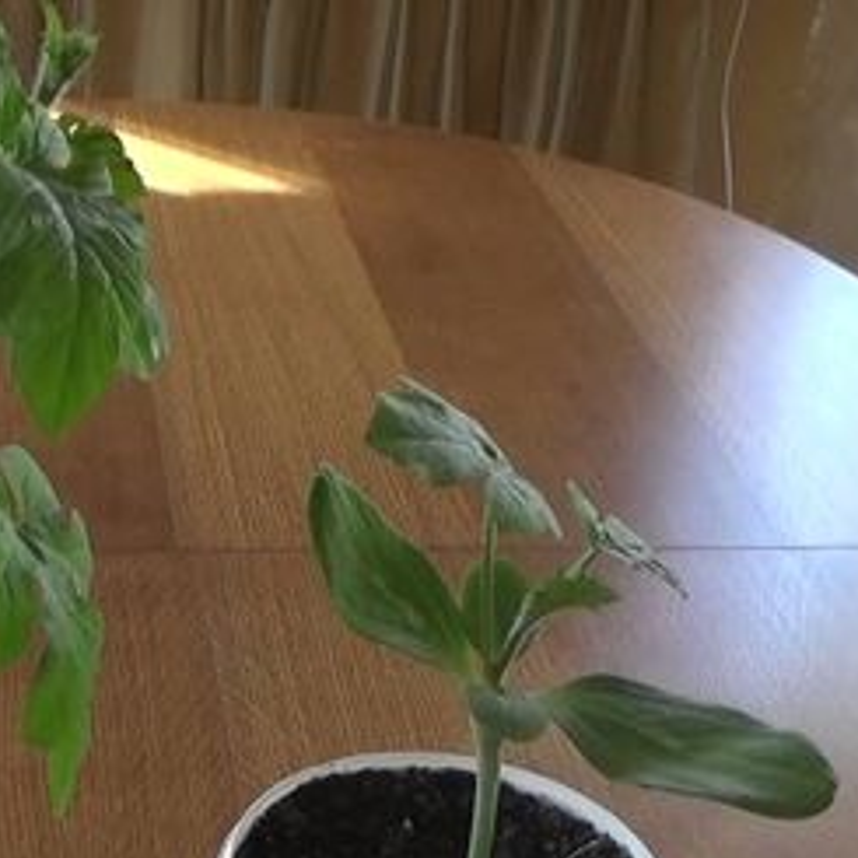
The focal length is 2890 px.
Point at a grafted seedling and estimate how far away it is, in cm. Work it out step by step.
Position in the image: (520, 618)
Edges: (323, 471), (814, 814)
Apparent span = √((814 - 323)² + (814 - 471)²) = 599 px
Physical span ≈ 16.4 cm
Depth = focal length · physical span / apparent span = 2890 · 16.4 / 599 = 79.1 cm
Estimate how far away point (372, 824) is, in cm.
87.8
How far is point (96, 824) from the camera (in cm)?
108.6
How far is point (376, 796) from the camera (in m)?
0.884
